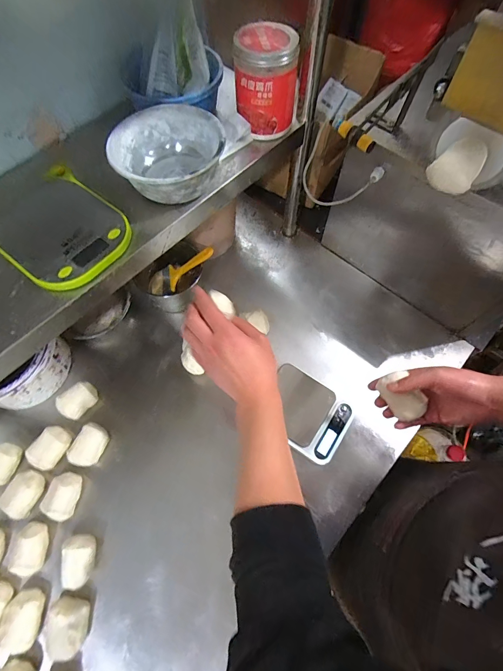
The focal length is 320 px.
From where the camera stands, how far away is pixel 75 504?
22.91 inches

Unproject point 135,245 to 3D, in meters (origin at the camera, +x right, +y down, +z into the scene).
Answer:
(-0.173, -0.134, 0.483)

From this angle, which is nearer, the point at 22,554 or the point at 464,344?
the point at 22,554

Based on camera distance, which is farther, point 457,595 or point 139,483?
point 139,483

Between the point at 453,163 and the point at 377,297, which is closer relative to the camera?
the point at 453,163

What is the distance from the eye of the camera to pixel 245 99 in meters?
0.513

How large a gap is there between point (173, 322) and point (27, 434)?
37.2 centimetres

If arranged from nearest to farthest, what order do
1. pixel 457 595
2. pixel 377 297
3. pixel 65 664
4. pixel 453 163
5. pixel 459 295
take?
pixel 457 595
pixel 453 163
pixel 65 664
pixel 459 295
pixel 377 297

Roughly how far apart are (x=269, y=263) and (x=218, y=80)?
380 millimetres

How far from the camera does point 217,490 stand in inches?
24.43

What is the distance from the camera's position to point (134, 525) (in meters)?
0.587

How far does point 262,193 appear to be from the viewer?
88.9 cm

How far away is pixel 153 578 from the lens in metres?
0.553

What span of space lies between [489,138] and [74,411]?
30.71 inches

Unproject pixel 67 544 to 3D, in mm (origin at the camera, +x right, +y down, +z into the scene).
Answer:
(-316, 358, 549)

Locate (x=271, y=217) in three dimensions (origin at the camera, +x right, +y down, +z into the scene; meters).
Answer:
(0.053, -0.313, 0.869)

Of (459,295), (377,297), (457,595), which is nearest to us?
(457,595)

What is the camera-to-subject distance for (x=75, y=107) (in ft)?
1.791

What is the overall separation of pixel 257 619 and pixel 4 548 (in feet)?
1.874

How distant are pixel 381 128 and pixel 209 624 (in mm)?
863

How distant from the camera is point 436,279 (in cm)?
68.4

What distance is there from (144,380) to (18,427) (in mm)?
262

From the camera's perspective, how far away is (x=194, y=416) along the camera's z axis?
25.98 inches
